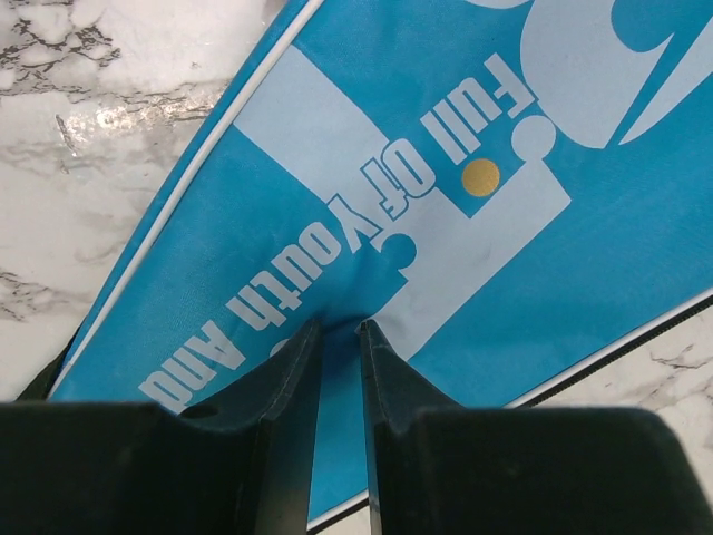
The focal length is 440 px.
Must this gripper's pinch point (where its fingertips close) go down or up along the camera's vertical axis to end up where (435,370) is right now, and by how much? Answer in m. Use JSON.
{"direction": "down", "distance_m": 0.019}

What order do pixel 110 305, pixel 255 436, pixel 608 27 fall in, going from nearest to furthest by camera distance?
pixel 255 436, pixel 608 27, pixel 110 305

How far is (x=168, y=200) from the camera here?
14.5 cm

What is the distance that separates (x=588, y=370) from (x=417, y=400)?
13.7 centimetres

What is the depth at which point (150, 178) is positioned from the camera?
150 millimetres

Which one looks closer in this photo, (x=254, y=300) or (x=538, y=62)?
(x=538, y=62)

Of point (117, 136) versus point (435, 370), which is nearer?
point (117, 136)

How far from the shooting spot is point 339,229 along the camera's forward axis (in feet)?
0.48

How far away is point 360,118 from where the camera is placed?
13.7 cm

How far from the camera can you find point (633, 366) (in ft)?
0.65

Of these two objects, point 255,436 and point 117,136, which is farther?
point 117,136

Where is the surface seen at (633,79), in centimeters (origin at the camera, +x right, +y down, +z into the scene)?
(8.6, -6.0, 13.5)

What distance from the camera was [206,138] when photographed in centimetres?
14.0

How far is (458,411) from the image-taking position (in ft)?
0.11

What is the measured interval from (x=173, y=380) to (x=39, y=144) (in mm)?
93

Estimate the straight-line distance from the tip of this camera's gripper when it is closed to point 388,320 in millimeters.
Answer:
20

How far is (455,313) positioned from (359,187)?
5.7 cm

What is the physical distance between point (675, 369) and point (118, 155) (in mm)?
251

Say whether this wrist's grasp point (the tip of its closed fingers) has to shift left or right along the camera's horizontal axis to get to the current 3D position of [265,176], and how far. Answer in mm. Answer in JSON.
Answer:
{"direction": "left", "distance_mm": 24}

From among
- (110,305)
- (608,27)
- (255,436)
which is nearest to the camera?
(255,436)

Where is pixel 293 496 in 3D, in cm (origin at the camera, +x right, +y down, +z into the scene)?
(-1.3, 4.4, 8.4)

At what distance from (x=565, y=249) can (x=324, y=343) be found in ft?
0.30

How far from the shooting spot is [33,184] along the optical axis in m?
0.15

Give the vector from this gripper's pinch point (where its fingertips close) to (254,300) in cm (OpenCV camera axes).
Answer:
(-3.1, -0.9, 0.5)

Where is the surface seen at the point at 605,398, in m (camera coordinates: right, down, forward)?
(0.116, 0.059, 0.204)

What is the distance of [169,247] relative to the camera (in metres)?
0.15
